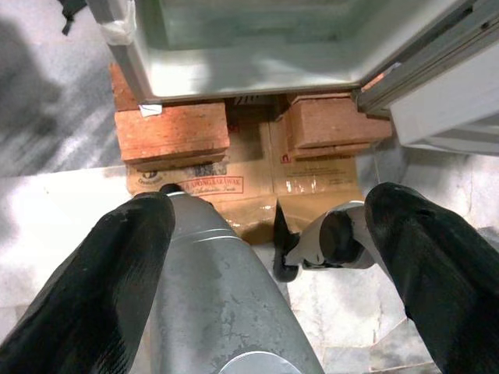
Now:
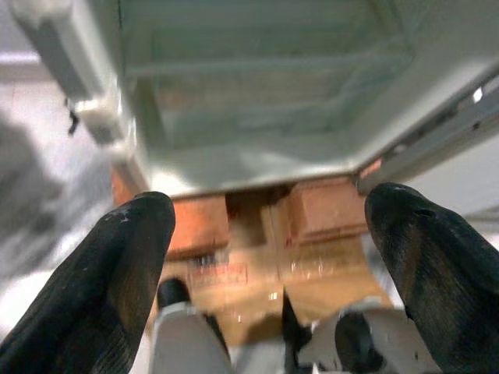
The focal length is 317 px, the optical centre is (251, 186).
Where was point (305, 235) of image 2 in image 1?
[301, 148]
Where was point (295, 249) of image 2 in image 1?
[291, 164]
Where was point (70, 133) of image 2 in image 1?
[65, 33]
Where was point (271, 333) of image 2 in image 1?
[263, 239]
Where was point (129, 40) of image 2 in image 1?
out of view
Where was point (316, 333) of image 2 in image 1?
[304, 235]
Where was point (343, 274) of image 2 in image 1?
[335, 191]
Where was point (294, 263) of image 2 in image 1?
[289, 178]
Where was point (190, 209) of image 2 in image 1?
[190, 114]
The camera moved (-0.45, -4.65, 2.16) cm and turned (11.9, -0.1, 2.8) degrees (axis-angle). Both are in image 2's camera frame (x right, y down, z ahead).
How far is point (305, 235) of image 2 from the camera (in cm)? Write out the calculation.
Match in image 1: (301, 148)
Lens distortion: small
Corrected for the turn = (301, 148) rotated by (-11.9, 0.1, -2.8) degrees = (301, 212)
Shift in y = 212 − 235 = -23 px
Pixels from centre = 212 − 186 = 26 px
Depth = (focal length × move down − pixels from centre × move ahead) / shift = (317 × (-4.65) − 26 × 2.16) / (-23) = (-1474.05 − 56.16) / (-23) = -1530.21 / (-23) = 66.5 cm
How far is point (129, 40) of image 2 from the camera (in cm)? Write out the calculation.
Match in image 1: out of view, so can't triangulate
Estimated depth ≈ 35.9 cm
